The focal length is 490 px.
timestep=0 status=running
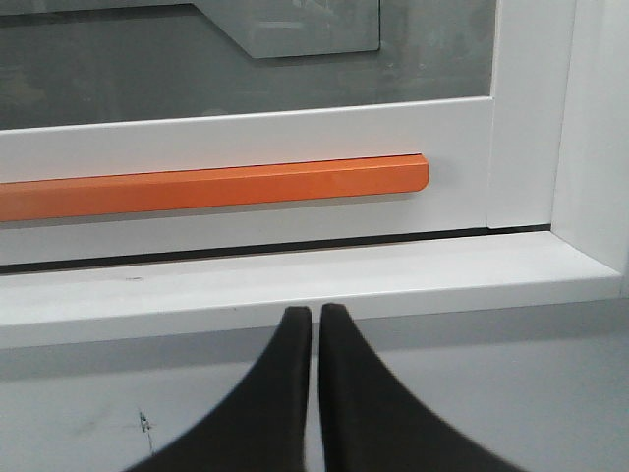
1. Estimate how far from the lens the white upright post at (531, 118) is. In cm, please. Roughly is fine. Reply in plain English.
The camera is separated from the white upright post at (531, 118) by 36 centimeters.
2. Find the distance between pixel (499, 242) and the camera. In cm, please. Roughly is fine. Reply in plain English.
The distance between the lens and pixel (499, 242) is 39 centimeters.
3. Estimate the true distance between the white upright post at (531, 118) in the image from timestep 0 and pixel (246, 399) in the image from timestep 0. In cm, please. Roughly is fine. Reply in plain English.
Between the white upright post at (531, 118) in the image from timestep 0 and pixel (246, 399) in the image from timestep 0, the distance is 35 centimeters.
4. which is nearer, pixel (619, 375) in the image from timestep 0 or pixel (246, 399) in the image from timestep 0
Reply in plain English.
Comparing pixel (619, 375) in the image from timestep 0 and pixel (246, 399) in the image from timestep 0, the smaller distance from the camera belongs to pixel (246, 399) in the image from timestep 0.
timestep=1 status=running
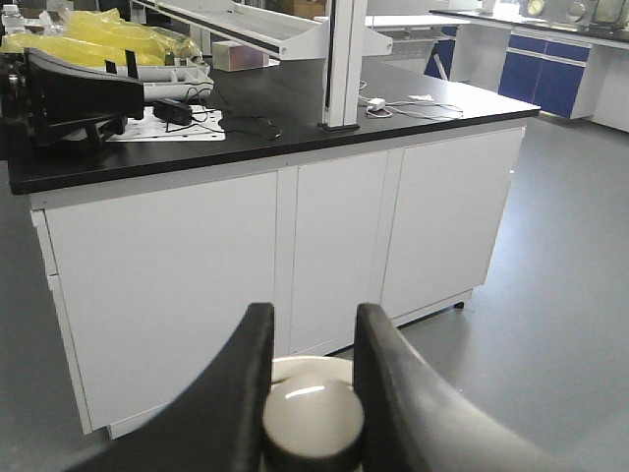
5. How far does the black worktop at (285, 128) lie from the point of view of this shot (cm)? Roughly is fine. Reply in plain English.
By my estimate, the black worktop at (285, 128) is 122 centimeters from the camera.
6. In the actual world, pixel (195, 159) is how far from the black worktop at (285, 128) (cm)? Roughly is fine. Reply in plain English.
Straight-line distance, pixel (195, 159) to the black worktop at (285, 128): 29 centimeters.
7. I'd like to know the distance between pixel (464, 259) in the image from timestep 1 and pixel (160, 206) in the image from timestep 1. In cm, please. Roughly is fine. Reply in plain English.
Measured in 3D, the distance from pixel (464, 259) in the image from timestep 1 to pixel (160, 206) in the image from timestep 1 is 111 centimeters.
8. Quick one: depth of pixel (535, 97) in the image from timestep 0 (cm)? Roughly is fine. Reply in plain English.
Relative to the camera, pixel (535, 97) in the image from timestep 0 sits at a depth of 35 centimeters.
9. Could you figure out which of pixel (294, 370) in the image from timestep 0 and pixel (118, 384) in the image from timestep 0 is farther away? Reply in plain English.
As for pixel (294, 370) in the image from timestep 0 and pixel (118, 384) in the image from timestep 0, the farther away is pixel (118, 384) in the image from timestep 0.
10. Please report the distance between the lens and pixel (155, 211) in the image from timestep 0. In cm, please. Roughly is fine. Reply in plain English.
The distance from the camera to pixel (155, 211) in the image from timestep 0 comes out to 36 centimeters.
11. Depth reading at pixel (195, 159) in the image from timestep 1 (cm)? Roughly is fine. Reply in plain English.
The distance from the camera to pixel (195, 159) in the image from timestep 1 comes out to 101 centimeters.
